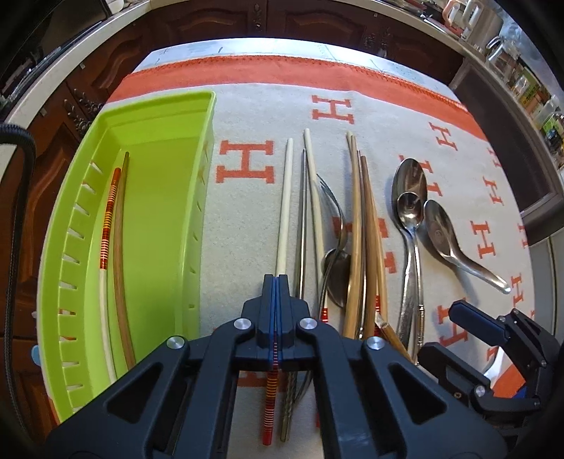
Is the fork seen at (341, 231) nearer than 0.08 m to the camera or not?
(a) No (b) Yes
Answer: (a) No
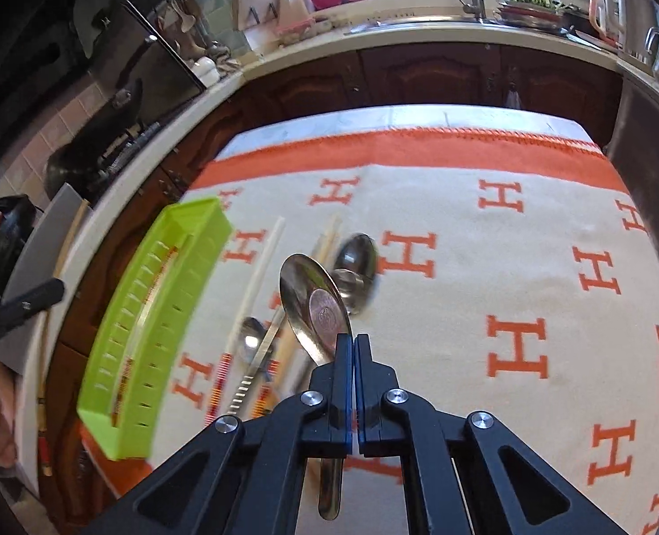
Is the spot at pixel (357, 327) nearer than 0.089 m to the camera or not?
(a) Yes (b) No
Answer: (b) No
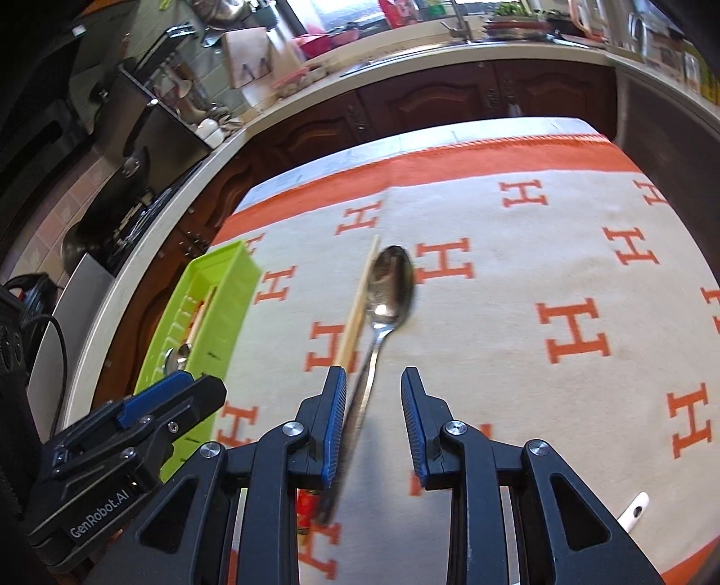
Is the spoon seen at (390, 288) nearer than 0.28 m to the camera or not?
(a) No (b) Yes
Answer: (b) Yes
